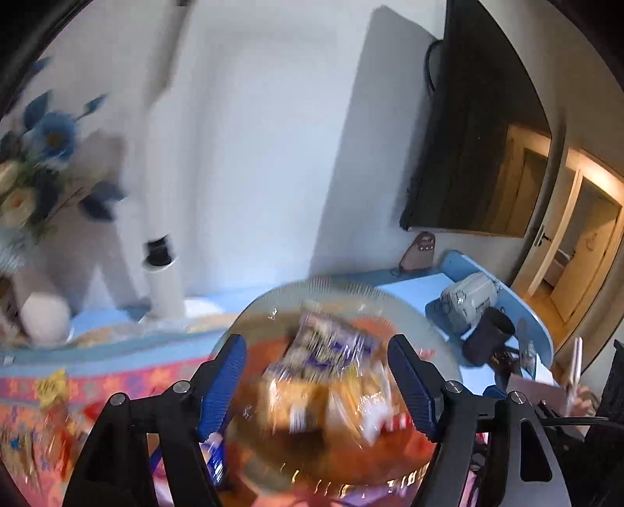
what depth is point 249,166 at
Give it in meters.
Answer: 0.300 m, roughly.
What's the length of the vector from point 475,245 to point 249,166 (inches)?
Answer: Roughly 30.3 in.
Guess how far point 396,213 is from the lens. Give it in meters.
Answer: It's 0.479 m away.
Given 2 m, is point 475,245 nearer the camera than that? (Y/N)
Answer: Y
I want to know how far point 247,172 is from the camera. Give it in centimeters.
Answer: It's roughly 30.4 cm from the lens.
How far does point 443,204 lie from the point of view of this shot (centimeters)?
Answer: It's 37.3 cm away.
